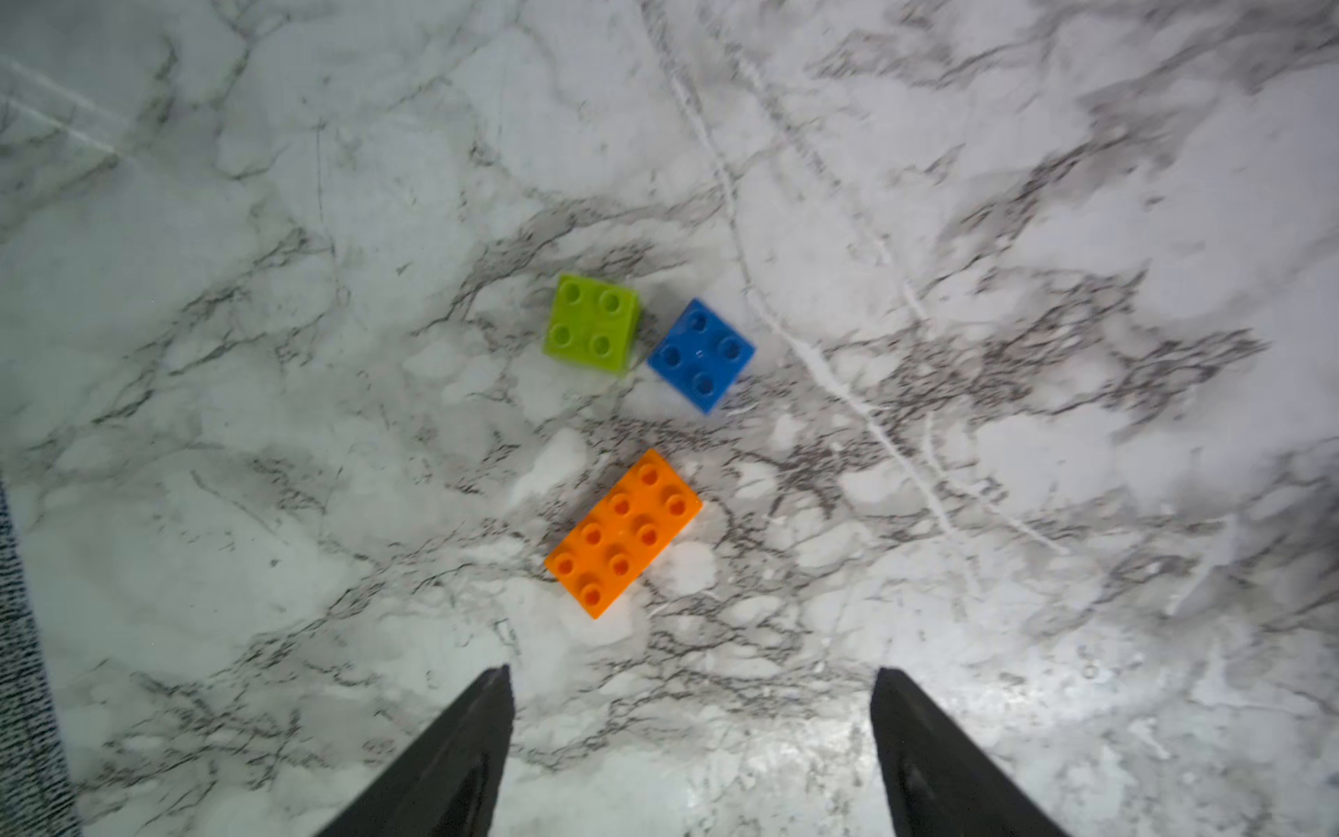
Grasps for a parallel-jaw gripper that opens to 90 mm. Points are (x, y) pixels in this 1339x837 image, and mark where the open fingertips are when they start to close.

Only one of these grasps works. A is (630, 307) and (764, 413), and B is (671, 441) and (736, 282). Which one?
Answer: B

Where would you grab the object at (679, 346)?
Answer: [[659, 406], [741, 314]]

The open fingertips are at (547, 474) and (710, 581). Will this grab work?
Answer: Yes

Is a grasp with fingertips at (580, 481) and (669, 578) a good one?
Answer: Yes

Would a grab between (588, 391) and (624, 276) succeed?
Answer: Yes

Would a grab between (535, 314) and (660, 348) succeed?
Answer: No

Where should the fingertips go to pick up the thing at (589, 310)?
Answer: [[572, 402], [624, 261]]

